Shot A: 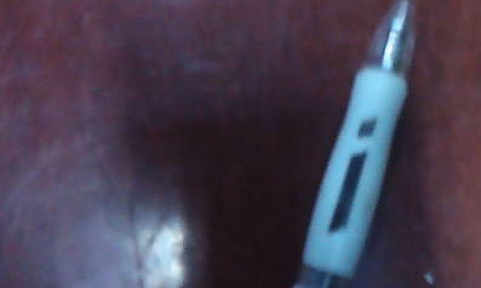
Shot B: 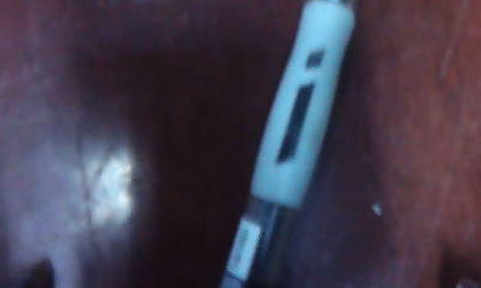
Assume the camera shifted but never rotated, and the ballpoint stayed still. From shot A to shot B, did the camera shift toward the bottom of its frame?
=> Yes.
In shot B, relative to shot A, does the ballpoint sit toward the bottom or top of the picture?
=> Top.
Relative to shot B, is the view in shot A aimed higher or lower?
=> Higher.
